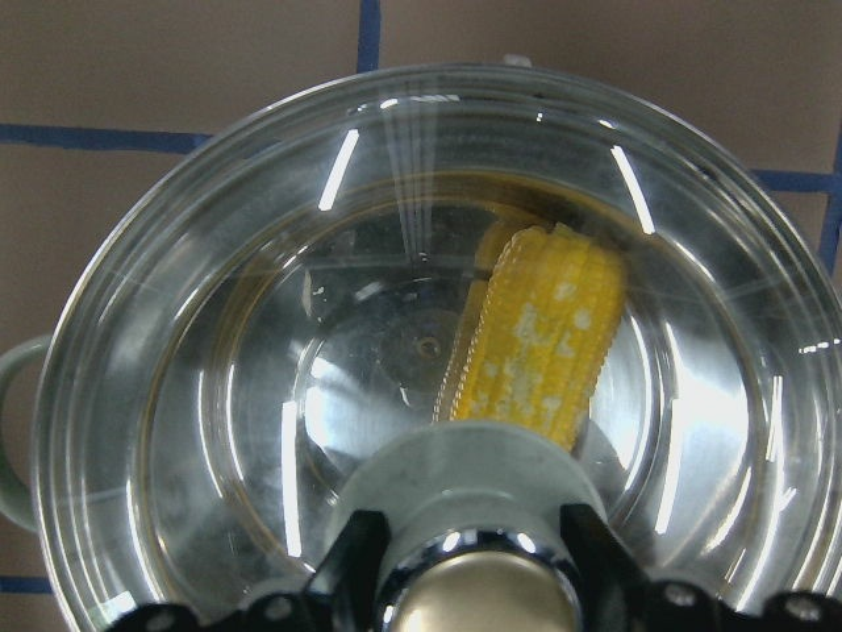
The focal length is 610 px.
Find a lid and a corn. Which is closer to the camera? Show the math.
Lid: pixel (258, 328), depth ≈ 25.3 cm
Corn: pixel (550, 312), depth ≈ 21.7 cm
Depths: 21.7 < 25.3
Closer to the camera: corn
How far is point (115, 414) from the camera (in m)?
0.189
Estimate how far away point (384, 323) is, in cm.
27.5
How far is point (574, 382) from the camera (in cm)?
22.2
